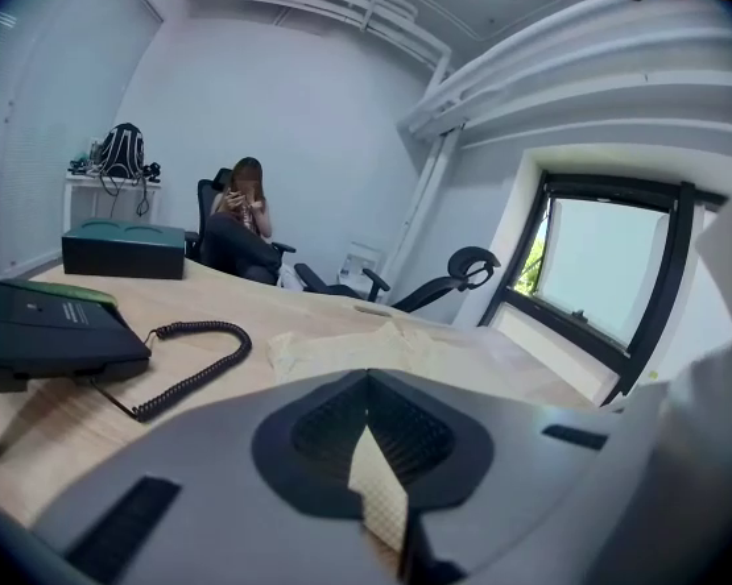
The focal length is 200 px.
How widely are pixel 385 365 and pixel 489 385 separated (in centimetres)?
25.0

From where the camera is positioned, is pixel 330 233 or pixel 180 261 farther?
pixel 330 233

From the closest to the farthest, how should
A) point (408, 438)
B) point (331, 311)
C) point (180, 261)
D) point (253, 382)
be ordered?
point (408, 438)
point (253, 382)
point (180, 261)
point (331, 311)

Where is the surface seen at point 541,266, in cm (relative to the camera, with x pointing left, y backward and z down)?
(-125.5, -114.7, -15.6)

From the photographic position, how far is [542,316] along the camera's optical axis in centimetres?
91.3

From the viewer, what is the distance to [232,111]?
102.6 centimetres

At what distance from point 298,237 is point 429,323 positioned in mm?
1414

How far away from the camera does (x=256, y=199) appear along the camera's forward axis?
3.517 feet

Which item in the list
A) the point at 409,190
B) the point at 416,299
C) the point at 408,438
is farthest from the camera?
the point at 409,190

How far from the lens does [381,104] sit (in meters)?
1.36

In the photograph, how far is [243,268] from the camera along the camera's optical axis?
2.595 feet

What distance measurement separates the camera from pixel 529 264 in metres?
1.16

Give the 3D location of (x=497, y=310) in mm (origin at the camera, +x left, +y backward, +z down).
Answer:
(-890, -1211, 135)

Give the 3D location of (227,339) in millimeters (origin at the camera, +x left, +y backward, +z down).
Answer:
(190, -240, 68)

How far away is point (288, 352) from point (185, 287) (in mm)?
235

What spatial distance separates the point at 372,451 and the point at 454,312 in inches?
44.66

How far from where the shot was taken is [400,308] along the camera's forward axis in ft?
2.25

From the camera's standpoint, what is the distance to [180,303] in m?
0.25

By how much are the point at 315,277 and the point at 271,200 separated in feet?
3.45

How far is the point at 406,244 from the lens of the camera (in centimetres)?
158.3

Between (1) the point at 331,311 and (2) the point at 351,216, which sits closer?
(1) the point at 331,311

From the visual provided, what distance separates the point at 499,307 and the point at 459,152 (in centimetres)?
135.0
